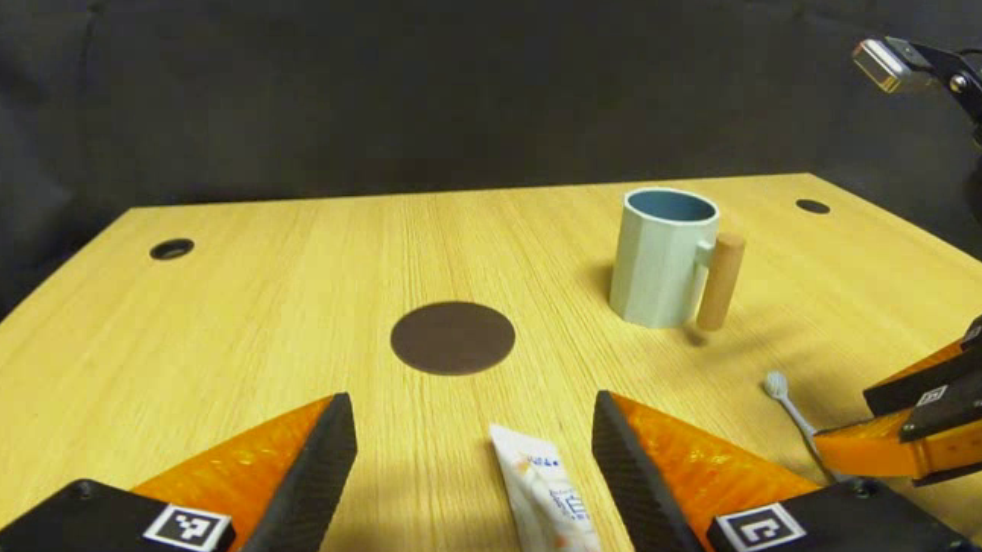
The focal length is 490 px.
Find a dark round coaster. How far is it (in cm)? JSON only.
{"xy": [452, 341], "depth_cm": 34.9}
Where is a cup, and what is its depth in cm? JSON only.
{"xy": [675, 272], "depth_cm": 32.5}
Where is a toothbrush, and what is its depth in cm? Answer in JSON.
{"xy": [776, 379], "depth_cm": 27.6}
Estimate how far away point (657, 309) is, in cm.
34.5
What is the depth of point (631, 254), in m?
0.347
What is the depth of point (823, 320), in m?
0.343
